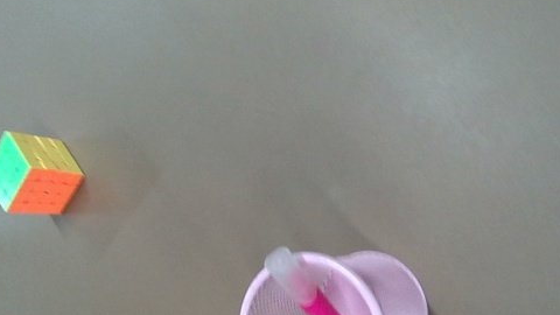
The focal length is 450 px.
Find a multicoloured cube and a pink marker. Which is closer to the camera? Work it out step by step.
Multicoloured cube: at (33, 174), depth ≈ 43.9 cm
Pink marker: at (282, 264), depth ≈ 23.8 cm
Depths: 23.8 < 43.9
Closer to the camera: pink marker
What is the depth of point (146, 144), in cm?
44.0
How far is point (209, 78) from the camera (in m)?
0.404
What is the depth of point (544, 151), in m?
0.275
